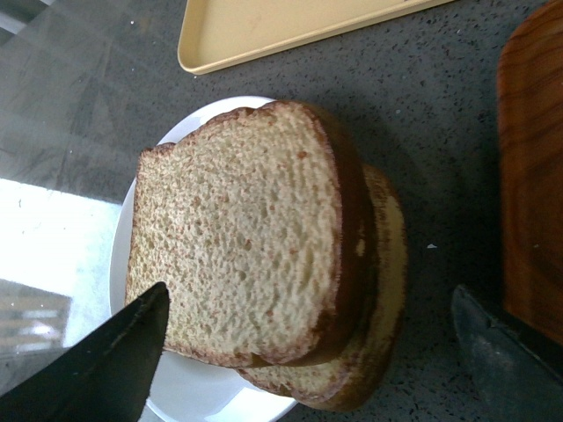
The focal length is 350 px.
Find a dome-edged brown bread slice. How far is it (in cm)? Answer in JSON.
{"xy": [252, 214], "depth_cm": 13.2}
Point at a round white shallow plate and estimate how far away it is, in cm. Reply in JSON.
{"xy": [190, 390], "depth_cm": 19.6}
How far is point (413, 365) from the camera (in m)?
0.156
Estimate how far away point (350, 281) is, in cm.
10.5
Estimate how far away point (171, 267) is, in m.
0.166
